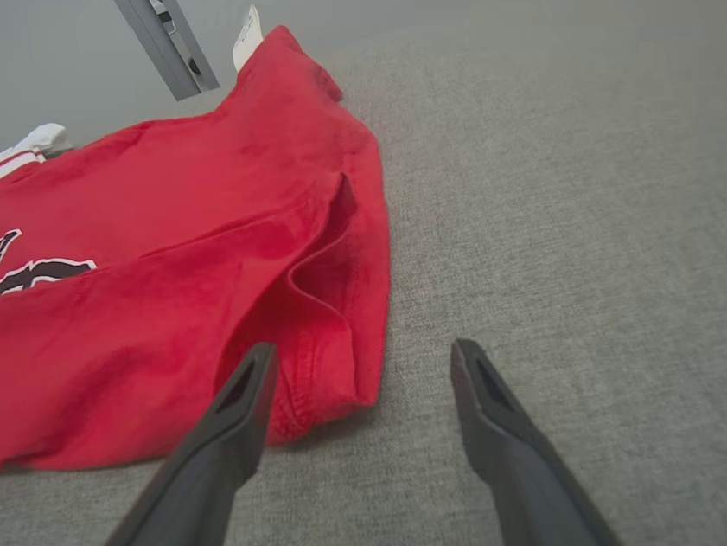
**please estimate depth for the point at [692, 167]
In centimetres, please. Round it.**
15 cm, roughly.

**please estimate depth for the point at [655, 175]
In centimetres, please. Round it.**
15 cm, roughly.

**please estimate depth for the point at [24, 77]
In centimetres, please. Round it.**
62 cm, roughly.

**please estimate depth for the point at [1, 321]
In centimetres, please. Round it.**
17 cm, roughly.

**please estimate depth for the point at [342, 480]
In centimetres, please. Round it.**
11 cm, roughly.

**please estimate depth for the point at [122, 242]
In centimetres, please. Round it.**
20 cm, roughly.

